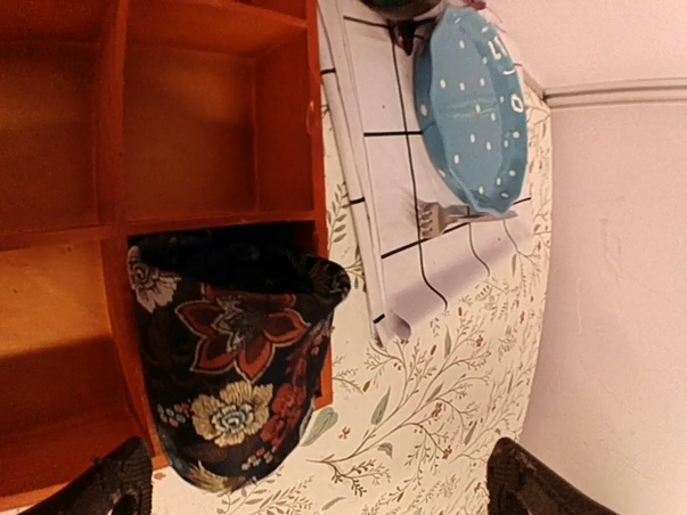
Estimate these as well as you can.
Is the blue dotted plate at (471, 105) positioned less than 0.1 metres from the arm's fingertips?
no

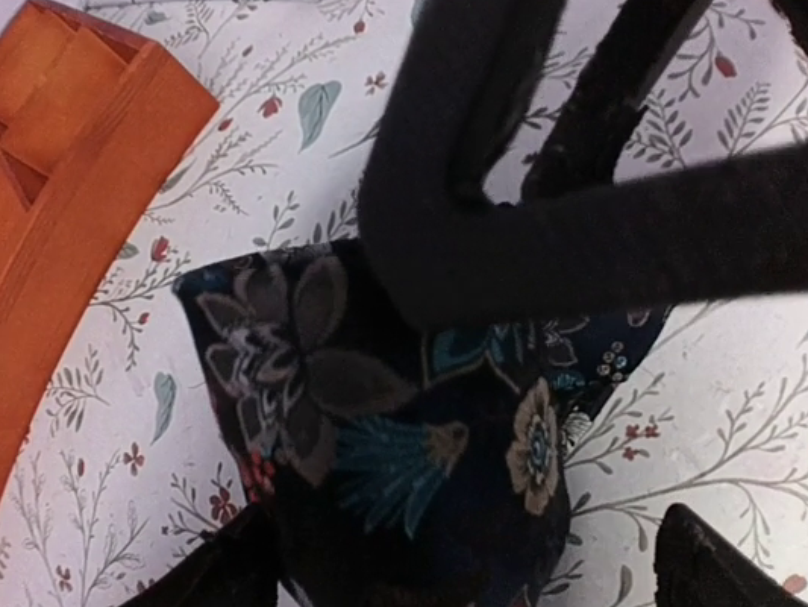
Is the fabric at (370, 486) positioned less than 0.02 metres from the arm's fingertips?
no

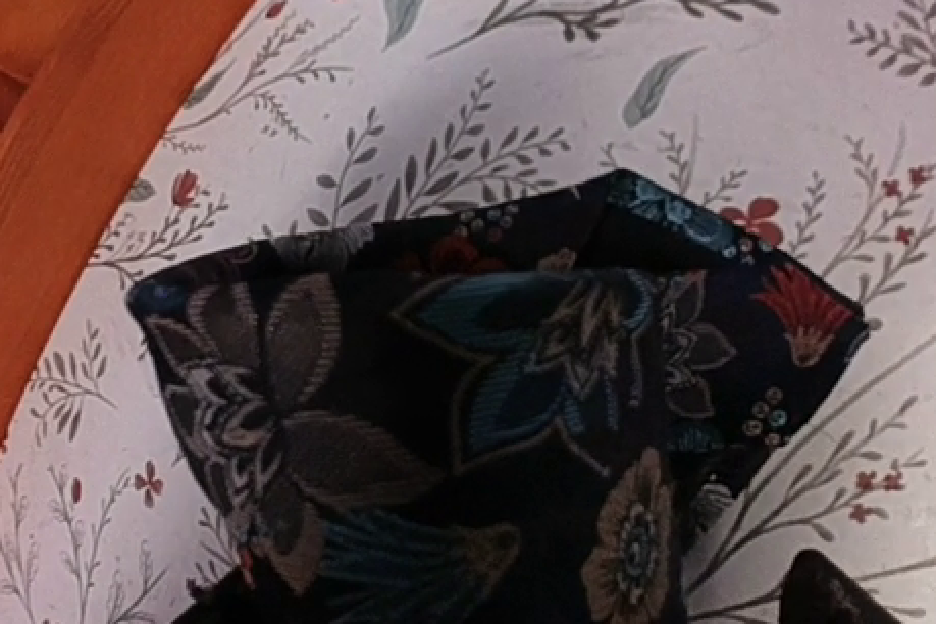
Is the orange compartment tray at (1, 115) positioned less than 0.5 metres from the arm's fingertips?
yes

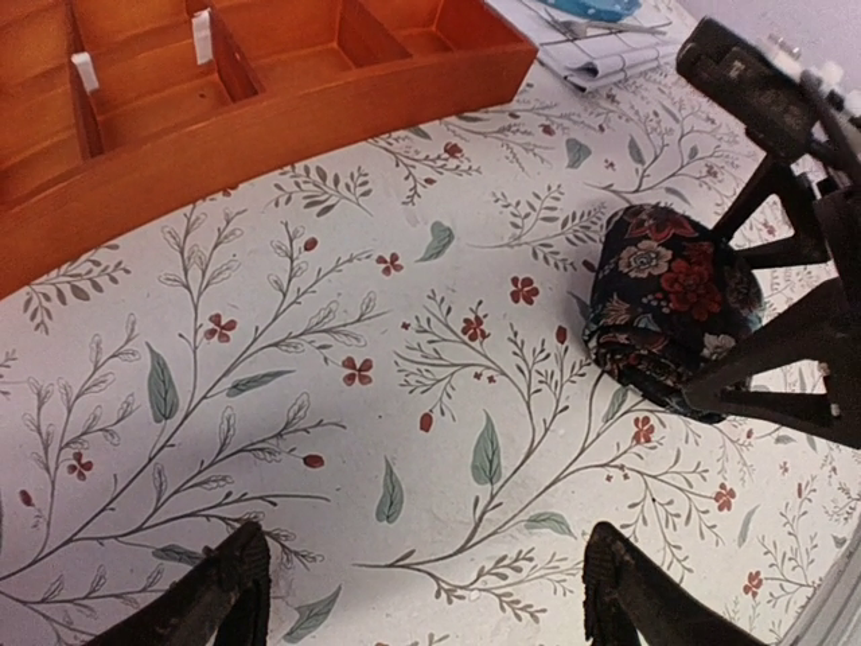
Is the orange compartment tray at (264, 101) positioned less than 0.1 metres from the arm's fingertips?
no

